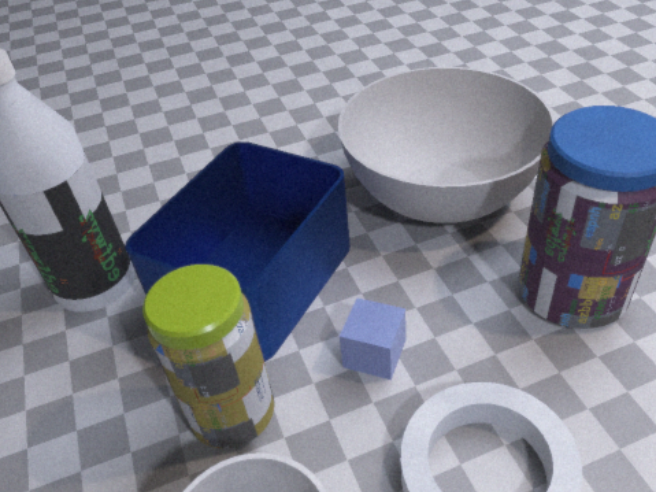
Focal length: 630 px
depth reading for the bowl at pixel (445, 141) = 639 millimeters
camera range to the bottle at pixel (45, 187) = 450 millimeters
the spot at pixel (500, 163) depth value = 605 millimeters
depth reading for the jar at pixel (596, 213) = 393 millimeters
